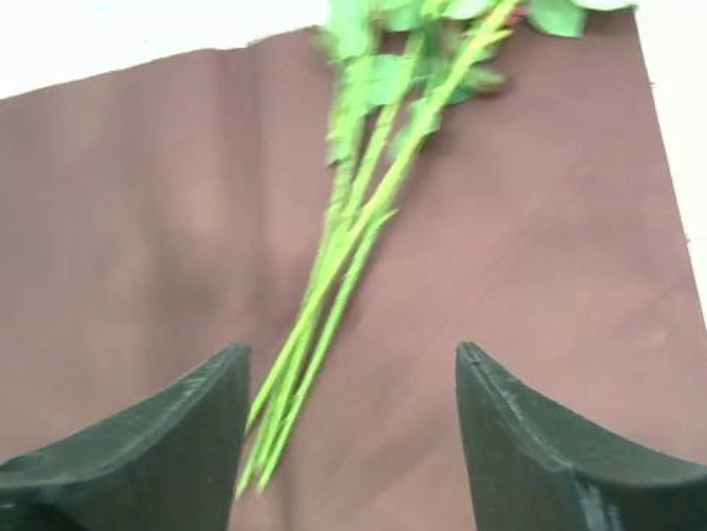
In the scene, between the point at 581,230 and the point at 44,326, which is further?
the point at 44,326

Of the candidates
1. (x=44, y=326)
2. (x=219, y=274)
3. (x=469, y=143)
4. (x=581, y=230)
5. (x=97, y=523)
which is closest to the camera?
(x=97, y=523)

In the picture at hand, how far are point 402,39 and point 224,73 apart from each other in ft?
0.42

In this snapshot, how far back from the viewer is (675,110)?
32.3cm

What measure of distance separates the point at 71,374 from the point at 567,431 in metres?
0.39

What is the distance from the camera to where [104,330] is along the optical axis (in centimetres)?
39.2

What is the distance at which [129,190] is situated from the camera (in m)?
0.41

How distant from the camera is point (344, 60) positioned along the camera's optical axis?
1.171ft

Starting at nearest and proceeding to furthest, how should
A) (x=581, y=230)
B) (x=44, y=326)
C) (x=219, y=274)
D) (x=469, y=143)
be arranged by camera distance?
(x=581, y=230), (x=469, y=143), (x=219, y=274), (x=44, y=326)

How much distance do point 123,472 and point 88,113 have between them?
409 mm

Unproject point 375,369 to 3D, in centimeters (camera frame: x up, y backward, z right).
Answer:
(-6.2, -33.9, 1.3)

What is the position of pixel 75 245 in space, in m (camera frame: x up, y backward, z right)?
(0.014, -0.409, -0.197)

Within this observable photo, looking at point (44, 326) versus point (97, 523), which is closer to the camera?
point (97, 523)

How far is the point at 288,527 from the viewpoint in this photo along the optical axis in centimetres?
33.9

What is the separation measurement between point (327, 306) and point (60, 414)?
20.4cm

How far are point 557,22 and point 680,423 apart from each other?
0.791ft

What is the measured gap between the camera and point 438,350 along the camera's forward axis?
33.2 centimetres

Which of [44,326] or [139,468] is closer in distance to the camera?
[139,468]

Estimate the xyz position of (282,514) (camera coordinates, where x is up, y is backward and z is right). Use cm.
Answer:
(-15.1, -34.2, -4.3)

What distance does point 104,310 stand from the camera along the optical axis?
0.39 metres

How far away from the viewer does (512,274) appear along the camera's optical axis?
33.0 centimetres

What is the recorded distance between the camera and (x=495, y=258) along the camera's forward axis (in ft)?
1.10

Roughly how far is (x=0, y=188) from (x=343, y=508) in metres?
0.34
